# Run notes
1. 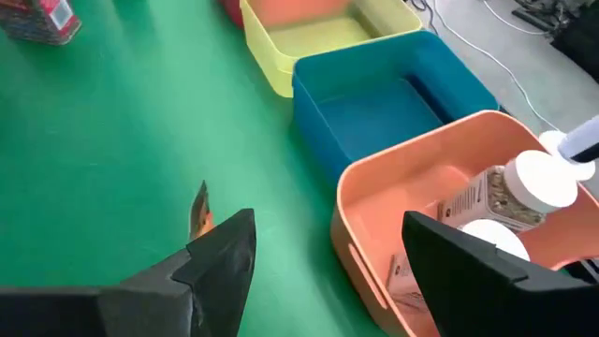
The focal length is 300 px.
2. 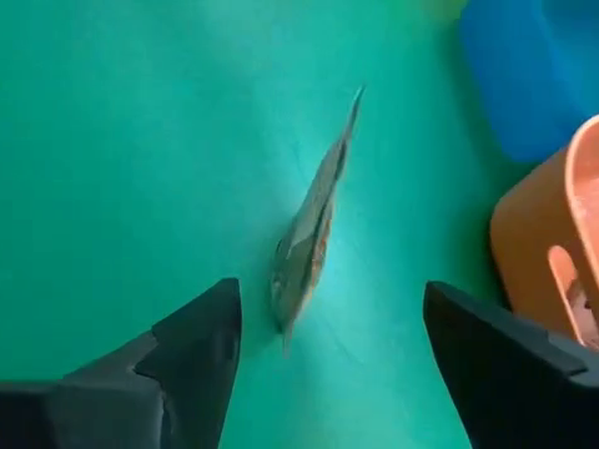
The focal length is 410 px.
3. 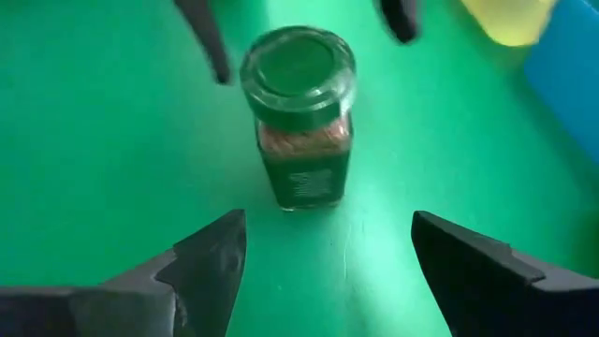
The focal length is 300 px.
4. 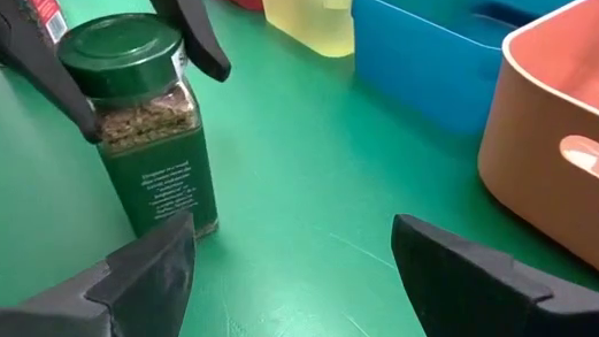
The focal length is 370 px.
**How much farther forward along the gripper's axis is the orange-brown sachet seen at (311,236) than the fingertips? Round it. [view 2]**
approximately 1 inch

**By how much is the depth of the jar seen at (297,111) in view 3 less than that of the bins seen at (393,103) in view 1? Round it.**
10 inches

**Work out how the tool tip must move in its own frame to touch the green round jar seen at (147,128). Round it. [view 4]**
2 inches to the left, then 1 inch up, then 1 inch forward

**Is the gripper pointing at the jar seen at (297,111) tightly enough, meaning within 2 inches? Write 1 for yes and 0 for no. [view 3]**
1

